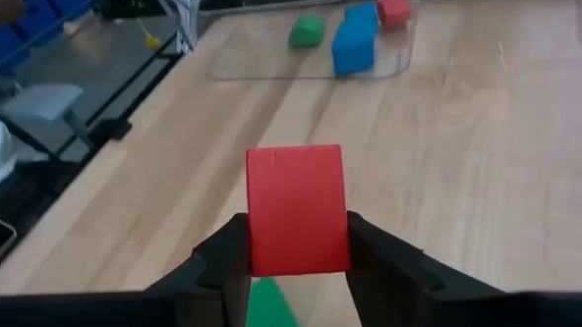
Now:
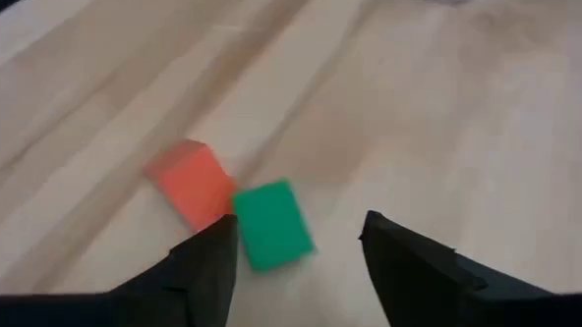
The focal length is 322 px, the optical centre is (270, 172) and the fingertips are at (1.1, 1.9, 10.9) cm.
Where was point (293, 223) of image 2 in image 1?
[283, 315]
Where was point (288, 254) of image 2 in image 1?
out of view
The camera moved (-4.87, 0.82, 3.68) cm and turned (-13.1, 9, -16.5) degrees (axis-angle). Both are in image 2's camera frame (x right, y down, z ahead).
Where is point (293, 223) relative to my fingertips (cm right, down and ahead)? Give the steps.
Match in image 1: (283, 315)
Lens distortion: small
Corrected for the turn = (283, 315) rotated by (13.1, -9, 16.5) degrees = (205, 227)
Shift in x = 205 - 293 = -88 px
Pixels from centre = 205 - 270 = -65 px
Depth = (focal length · move right - pixels from centre · move ahead) / shift = (322 · (-4.87) - (-65) · 3.68) / (-88) = (-1568.14 - (-239.2)) / (-88) = -1328.94 / (-88) = 15.1 cm
Right of the camera = (x - centre x) · depth / focal length = (293 - 270) · 15.1 / 322 = 1.1 cm
Down from the camera = (y - centre y) · depth / focal length = (223 - 172) · 15.1 / 322 = 2.4 cm
Offset = (right, down, depth) - fingertips = (1.1, 2.4, 15.1) - (1.1, 1.9, 10.9) = (0.0, 0.5, 4.2) cm
Between the fingers? no
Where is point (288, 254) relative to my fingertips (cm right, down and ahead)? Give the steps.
Match in image 1: out of view, so can't triangulate
Depth ≈ 14.2 cm
Right of the camera = (x - centre x) · depth / focal length = (288 - 270) · 14.2 / 322 = 0.8 cm
Down from the camera = (y - centre y) · depth / focal length = (254 - 172) · 14.2 / 322 = 3.6 cm
Offset = (right, down, depth) - fingertips = (0.8, 3.6, 14.2) - (1.1, 1.9, 10.9) = (-0.3, 1.7, 3.3) cm
Between the fingers? no
